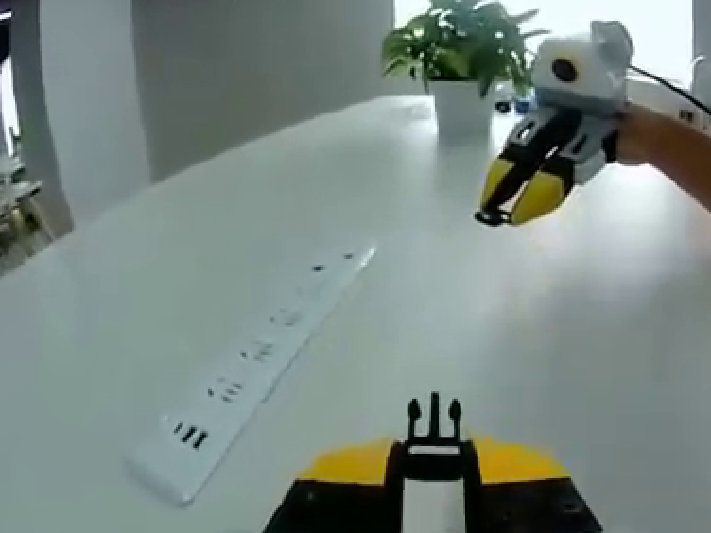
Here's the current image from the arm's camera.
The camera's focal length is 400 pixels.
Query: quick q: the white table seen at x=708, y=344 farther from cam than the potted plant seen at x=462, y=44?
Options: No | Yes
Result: No
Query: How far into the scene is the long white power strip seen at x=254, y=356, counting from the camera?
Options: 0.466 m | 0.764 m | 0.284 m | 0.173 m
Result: 0.284 m
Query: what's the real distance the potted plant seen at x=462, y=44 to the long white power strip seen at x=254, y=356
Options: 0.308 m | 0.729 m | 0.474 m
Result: 0.729 m
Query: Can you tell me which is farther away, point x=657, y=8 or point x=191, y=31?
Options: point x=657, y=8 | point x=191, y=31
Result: point x=191, y=31
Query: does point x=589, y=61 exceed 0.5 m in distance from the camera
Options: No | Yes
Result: No
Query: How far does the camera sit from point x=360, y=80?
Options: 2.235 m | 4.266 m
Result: 2.235 m
